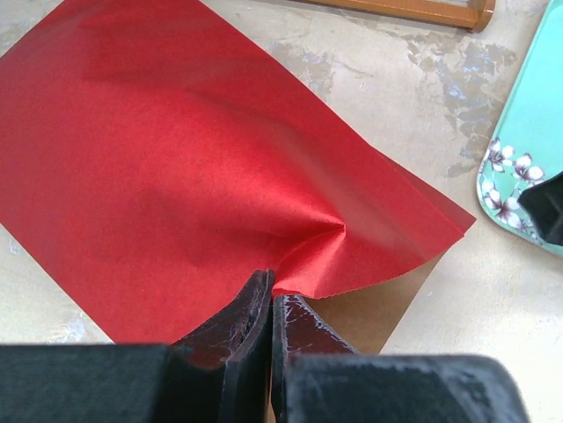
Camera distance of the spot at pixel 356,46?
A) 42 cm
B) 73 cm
A
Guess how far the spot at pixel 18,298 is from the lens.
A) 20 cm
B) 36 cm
B
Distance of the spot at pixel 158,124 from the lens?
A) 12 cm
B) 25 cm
B
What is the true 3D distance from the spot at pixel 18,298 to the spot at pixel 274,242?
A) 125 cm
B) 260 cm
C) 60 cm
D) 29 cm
D
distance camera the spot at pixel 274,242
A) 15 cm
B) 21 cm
B
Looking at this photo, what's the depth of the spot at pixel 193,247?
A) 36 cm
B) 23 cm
B
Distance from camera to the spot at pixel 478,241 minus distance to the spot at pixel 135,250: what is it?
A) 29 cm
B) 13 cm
B
